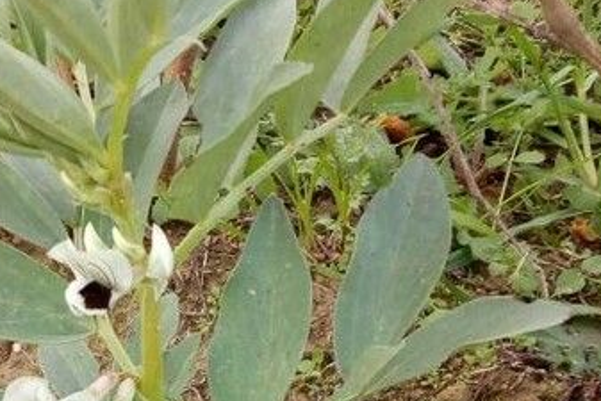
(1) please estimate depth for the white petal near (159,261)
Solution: 0.470 metres
